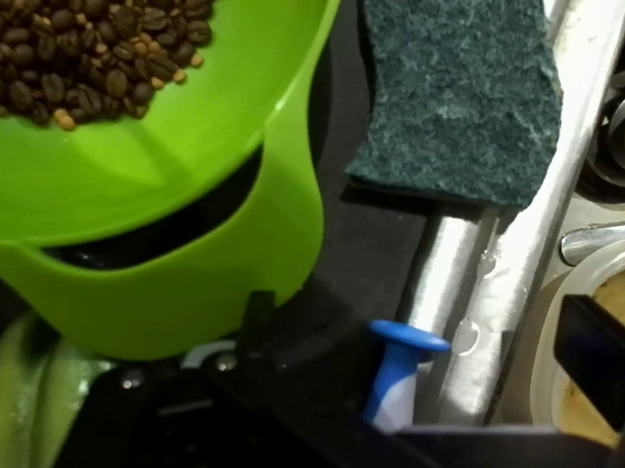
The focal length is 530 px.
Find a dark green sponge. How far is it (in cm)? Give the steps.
Position in the image: (466, 112)
Endpoints: (374, 87), (560, 106)
Size in pixels = sqrt((560 - 374)**2 + (106 - 87)**2) = 187 px
Real size ~ 6.4 cm
Depth = focal length * real size / size in pixels = 530 * 6.4 / 187 = 18.1 cm
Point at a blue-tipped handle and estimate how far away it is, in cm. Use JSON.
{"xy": [408, 341], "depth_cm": 18.1}
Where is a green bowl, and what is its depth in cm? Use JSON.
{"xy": [16, 170], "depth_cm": 19.1}
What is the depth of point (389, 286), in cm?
21.1
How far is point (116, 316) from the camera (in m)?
0.150
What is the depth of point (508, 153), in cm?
18.2
